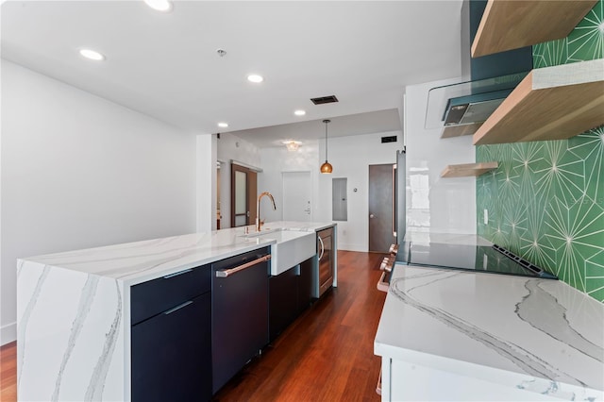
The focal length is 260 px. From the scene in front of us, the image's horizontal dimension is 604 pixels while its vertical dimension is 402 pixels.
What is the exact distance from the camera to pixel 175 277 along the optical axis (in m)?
1.24

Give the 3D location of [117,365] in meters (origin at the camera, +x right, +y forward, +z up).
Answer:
(-0.73, 1.02, -0.65)

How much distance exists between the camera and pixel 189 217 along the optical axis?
4504 mm

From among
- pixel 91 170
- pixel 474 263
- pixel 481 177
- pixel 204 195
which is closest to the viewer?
pixel 474 263

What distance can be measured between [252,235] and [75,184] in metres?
2.14

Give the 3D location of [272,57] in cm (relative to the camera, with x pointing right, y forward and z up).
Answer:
(-25, 217, 121)

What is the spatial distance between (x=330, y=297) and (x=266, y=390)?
1747mm

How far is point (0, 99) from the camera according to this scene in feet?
7.39

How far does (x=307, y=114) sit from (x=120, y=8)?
2392 millimetres

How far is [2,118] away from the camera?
2270mm

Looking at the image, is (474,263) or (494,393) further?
(474,263)

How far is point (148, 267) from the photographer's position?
1200 millimetres

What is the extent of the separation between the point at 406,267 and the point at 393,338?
2.28ft

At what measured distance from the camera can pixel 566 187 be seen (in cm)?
99

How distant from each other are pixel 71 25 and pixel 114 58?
40cm

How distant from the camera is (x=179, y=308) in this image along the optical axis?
1.27 m

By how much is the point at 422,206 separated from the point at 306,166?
14.6ft

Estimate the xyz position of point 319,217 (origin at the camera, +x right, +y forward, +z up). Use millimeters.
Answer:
(447, 6598, -423)

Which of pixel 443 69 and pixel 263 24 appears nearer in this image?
pixel 263 24

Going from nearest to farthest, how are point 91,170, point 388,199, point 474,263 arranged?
1. point 474,263
2. point 91,170
3. point 388,199

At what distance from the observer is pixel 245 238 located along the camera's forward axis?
2166mm

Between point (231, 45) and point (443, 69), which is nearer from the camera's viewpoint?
point (231, 45)

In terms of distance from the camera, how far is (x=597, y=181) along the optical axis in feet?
2.68
